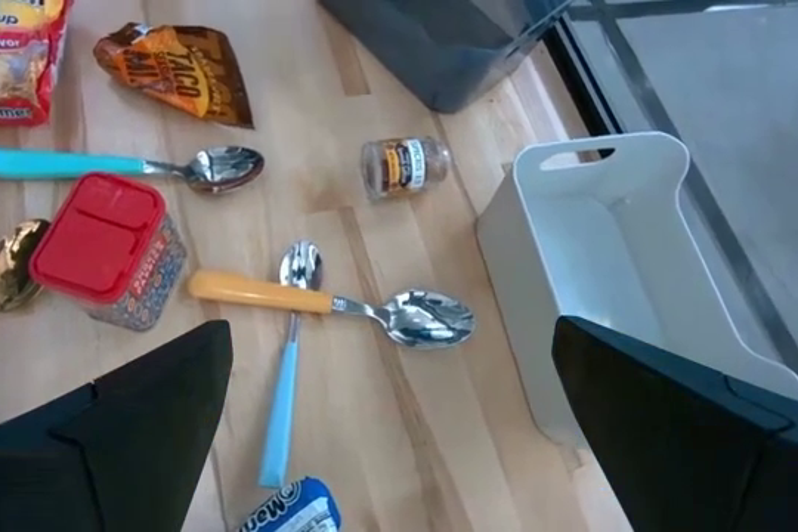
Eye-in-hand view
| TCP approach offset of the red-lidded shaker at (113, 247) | 13.3 centimetres |
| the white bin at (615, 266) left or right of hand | right |
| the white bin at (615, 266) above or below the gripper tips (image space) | above |
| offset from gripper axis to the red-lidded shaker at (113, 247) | left: 13.5 centimetres, down: 2.2 centimetres |
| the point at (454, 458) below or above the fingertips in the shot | below |
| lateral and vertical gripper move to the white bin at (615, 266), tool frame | right: 19.0 centimetres, down: 8.0 centimetres |
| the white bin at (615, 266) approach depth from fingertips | 25.9 centimetres |
